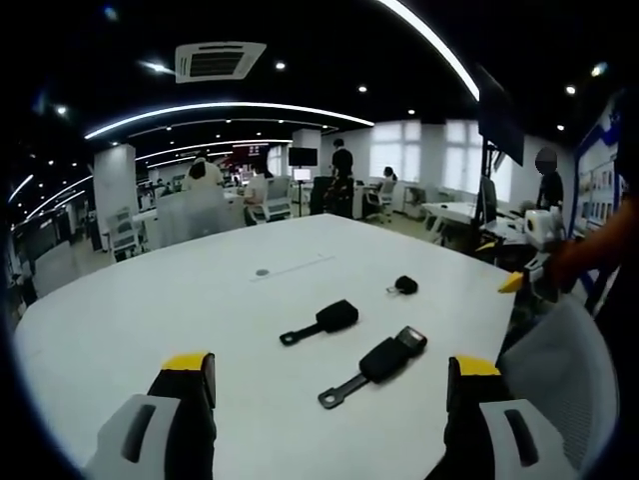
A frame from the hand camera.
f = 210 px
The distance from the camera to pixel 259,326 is 15.5 inches.
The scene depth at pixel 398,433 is 7.6 inches.
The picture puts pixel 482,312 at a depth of 16.1 inches.
